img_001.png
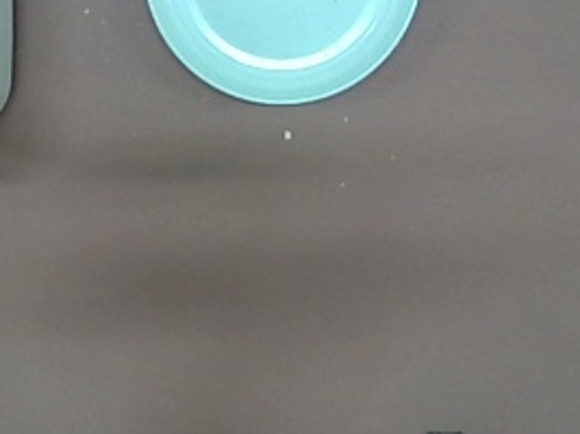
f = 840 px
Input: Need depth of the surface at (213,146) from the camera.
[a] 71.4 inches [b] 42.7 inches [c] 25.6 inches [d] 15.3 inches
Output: [c]
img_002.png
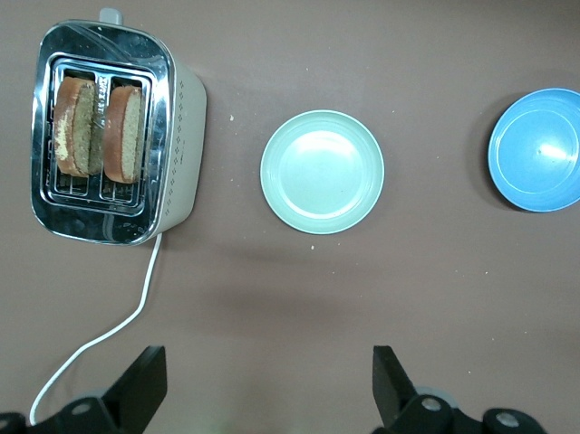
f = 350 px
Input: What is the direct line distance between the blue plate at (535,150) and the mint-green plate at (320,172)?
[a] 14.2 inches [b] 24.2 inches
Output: [a]
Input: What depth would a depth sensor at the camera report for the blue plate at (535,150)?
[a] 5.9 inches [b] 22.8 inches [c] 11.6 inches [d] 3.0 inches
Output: [b]
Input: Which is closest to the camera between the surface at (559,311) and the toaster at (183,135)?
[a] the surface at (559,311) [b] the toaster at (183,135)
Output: [b]
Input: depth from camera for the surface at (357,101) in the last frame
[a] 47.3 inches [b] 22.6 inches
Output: [b]
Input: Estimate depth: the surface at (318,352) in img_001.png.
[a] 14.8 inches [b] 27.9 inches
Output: [b]
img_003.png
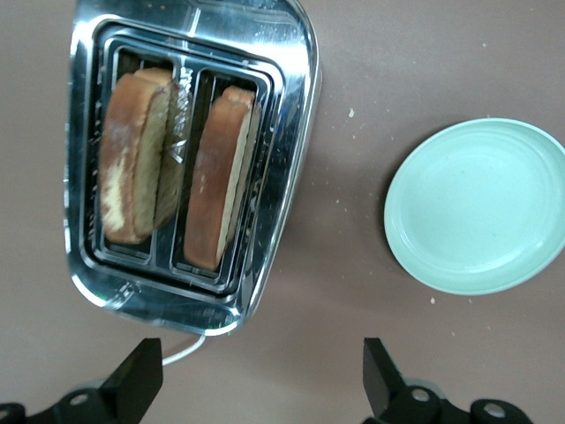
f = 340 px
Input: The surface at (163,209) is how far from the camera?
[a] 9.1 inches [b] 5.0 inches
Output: [a]
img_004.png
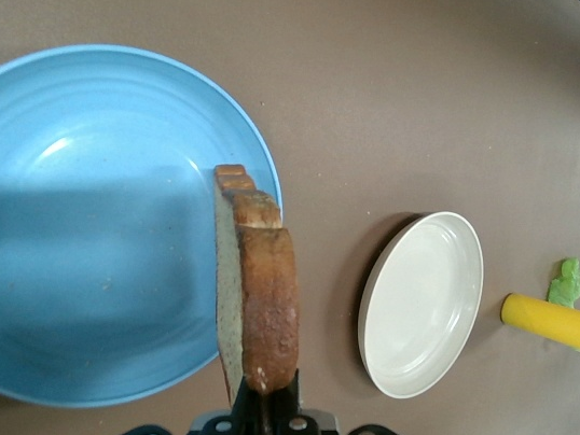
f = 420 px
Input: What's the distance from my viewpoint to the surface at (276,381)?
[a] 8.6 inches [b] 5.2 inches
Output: [b]
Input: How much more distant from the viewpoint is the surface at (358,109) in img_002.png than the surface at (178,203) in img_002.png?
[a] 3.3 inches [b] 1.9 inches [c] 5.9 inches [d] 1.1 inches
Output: [a]
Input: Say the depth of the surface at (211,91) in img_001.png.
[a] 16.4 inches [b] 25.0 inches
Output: [b]
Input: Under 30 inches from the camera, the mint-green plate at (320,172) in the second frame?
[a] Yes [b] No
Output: [a]
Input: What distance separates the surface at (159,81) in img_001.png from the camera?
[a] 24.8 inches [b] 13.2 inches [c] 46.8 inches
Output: [a]
